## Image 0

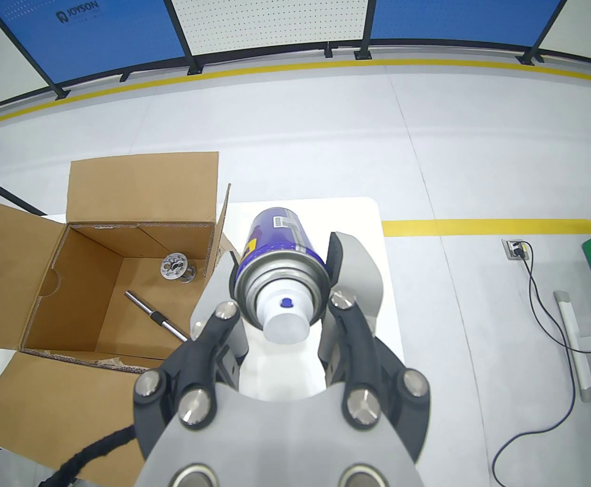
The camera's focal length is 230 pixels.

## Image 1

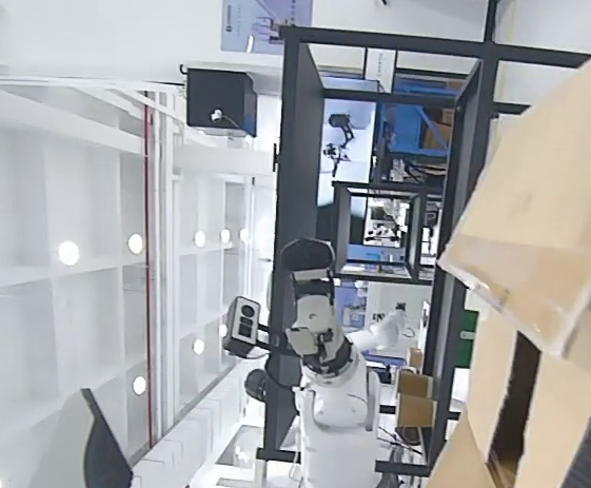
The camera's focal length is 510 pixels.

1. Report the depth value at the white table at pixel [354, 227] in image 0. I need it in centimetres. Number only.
53.5
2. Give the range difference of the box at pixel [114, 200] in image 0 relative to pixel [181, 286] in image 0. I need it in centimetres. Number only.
-10.7
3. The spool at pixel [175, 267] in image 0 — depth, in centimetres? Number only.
45.6
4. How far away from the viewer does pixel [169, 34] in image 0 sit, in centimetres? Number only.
175.6
